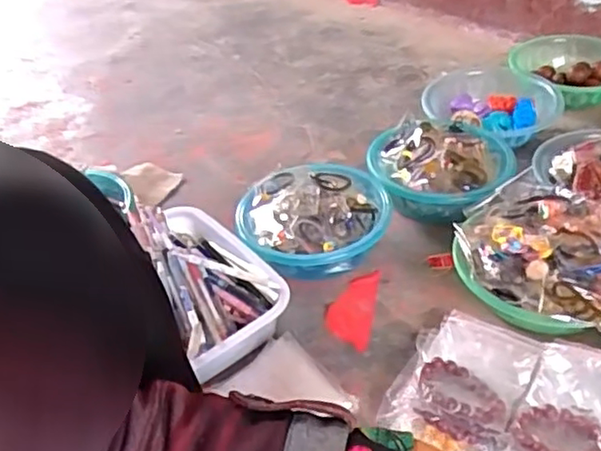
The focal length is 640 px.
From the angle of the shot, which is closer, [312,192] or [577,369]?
[577,369]

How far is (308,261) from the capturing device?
2.836 feet

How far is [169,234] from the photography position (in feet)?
2.903

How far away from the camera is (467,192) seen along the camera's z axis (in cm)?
93.8

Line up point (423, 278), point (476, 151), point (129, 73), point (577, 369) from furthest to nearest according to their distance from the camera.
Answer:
point (129, 73) > point (476, 151) > point (423, 278) > point (577, 369)

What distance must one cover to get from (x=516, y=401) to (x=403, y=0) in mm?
1276

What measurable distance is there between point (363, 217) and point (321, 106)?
19.46 inches

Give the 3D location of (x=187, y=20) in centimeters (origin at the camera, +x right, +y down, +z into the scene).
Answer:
(-33.5, -60.7, 188.5)

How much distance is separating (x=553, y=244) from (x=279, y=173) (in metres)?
0.430

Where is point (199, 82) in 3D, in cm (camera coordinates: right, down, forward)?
(-24.1, -34.0, 151.9)

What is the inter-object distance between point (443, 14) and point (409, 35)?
4.17 inches

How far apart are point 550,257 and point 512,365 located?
5.45 inches

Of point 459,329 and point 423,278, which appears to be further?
point 423,278

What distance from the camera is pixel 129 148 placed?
1.342 metres

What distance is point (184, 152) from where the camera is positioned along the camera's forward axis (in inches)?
50.46

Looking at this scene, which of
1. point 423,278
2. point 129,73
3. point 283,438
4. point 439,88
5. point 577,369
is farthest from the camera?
point 129,73

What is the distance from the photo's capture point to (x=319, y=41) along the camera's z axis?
1596 millimetres

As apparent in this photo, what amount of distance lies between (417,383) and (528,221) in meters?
0.271

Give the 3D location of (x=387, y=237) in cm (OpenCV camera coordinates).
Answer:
(13.2, 1.8, 97.2)

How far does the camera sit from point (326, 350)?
32.44 inches

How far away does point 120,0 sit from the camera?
205.9 centimetres

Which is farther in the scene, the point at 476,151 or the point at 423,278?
the point at 476,151

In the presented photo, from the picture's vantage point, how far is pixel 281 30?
5.732 feet
